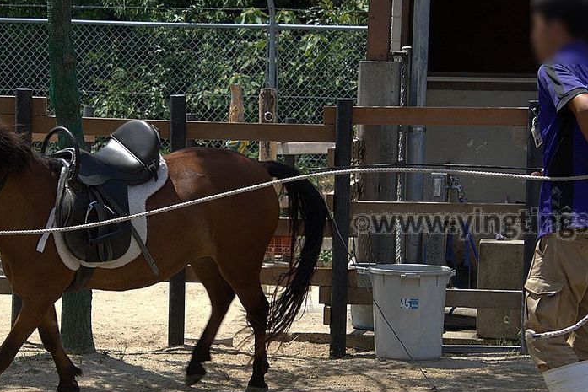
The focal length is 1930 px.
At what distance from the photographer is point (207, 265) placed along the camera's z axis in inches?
479

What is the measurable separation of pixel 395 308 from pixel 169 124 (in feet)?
6.76

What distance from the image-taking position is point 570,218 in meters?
7.56

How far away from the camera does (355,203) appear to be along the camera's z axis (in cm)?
1344

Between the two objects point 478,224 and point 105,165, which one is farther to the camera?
point 478,224

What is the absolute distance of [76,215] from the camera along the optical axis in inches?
405

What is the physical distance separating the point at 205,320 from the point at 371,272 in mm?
3125

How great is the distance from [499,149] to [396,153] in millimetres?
4860

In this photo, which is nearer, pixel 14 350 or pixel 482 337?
pixel 14 350

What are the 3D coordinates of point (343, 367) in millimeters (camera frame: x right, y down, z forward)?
(331, 1145, 12804)

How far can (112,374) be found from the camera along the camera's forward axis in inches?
480

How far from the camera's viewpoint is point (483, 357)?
13.5m

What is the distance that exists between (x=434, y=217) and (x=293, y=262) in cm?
233

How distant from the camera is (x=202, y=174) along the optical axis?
11.5 metres

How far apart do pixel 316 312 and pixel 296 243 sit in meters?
4.78

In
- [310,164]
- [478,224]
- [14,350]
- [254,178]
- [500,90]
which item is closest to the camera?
[14,350]

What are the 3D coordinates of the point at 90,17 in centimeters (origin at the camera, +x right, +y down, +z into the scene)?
(-310, -273, 2937)

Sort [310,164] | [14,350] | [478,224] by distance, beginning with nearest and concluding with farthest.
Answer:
[14,350] < [478,224] < [310,164]

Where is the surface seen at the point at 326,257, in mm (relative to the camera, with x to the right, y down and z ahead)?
(336, 645, 20154)

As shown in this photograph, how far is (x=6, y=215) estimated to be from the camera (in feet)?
33.6

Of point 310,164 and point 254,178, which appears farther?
point 310,164

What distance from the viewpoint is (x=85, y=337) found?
42.7ft

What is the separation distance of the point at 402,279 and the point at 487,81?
7473 millimetres
